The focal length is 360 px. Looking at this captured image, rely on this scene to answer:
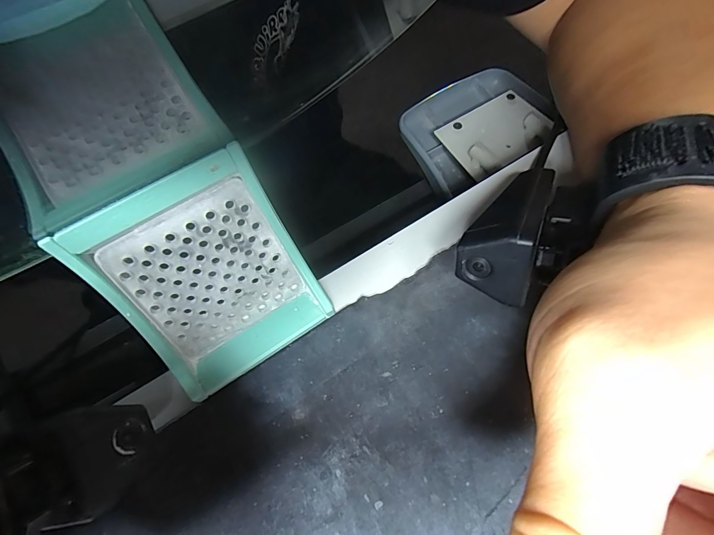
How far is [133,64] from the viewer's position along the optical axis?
6.02 inches

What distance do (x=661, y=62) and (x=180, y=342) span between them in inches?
9.32

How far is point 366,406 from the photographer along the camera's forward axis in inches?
6.47

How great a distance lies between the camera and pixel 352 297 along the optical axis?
18.7 centimetres

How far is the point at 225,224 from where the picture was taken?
0.509 ft

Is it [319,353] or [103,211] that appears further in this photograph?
[319,353]

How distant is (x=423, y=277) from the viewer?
0.187 metres

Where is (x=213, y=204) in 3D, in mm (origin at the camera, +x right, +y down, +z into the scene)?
(-60, -26, 151)

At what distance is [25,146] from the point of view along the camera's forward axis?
139 millimetres

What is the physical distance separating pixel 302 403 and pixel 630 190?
0.491ft

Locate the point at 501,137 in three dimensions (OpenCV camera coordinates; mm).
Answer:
(124, -112, 312)

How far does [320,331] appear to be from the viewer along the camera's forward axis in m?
0.178

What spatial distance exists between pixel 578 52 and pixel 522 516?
22.6 cm

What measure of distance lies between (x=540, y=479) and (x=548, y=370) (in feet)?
0.064

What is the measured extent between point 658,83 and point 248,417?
218mm

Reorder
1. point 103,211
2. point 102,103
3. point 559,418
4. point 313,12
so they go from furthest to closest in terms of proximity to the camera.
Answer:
point 313,12 → point 102,103 → point 103,211 → point 559,418

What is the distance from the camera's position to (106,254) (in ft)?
0.458

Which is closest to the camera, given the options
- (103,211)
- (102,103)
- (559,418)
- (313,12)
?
(559,418)

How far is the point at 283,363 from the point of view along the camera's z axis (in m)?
0.172

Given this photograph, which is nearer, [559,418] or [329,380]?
[559,418]

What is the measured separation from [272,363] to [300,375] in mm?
14

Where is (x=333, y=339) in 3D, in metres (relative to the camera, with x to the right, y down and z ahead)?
(-0.011, 0.035, 0.176)

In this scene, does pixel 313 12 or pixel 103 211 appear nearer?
pixel 103 211
